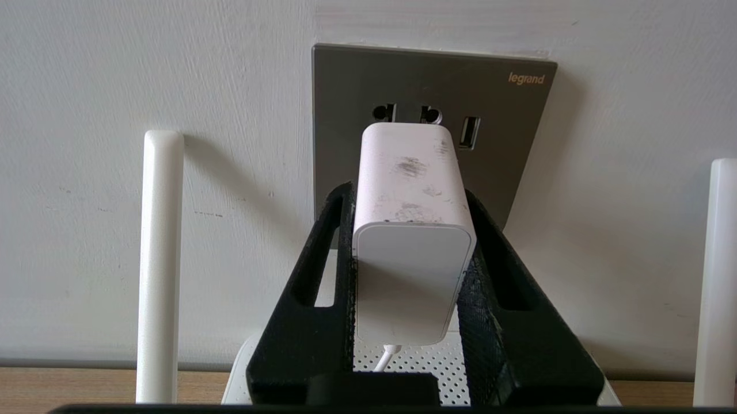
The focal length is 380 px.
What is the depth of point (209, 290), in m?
0.201
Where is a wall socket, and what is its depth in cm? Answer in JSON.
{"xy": [506, 150], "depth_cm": 15.0}
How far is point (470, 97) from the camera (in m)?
0.138
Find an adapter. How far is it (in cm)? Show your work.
Pixel: (411, 230)
Endpoints: (352, 247), (475, 243)
Span in the image = sqrt((475 - 352)**2 + (247 - 243)**2) = 123 px
True span ~ 3.1 cm
Depth = focal length * true span / span in the image = 380 * 3.1 / 123 = 9.6 cm
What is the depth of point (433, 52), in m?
0.131
